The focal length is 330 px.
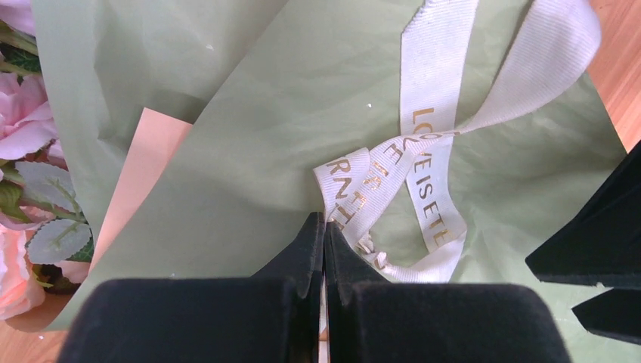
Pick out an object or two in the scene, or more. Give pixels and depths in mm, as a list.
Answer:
- ribbon (427, 151): 155 mm

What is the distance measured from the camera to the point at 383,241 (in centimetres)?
16.9

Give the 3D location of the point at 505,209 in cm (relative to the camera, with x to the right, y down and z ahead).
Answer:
(10.2, 1.4, 18.4)

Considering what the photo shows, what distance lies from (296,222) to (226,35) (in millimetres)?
83

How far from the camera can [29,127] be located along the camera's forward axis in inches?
4.66

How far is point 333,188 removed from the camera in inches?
5.50

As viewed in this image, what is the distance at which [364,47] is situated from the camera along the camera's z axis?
123 mm

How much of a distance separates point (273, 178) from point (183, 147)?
3.8cm

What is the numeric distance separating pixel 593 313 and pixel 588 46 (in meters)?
0.121

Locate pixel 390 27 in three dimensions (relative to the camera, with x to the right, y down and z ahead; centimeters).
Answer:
(2.4, -5.8, 12.1)

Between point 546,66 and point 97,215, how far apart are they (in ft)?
0.637

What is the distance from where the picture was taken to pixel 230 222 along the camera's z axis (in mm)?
142

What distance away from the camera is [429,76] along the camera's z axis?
0.442ft

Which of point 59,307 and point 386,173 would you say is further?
point 59,307

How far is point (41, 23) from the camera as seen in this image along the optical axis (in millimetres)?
106

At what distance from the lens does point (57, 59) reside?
11.0 centimetres

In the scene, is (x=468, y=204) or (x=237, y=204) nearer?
(x=237, y=204)

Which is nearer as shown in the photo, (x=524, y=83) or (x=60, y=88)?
(x=60, y=88)
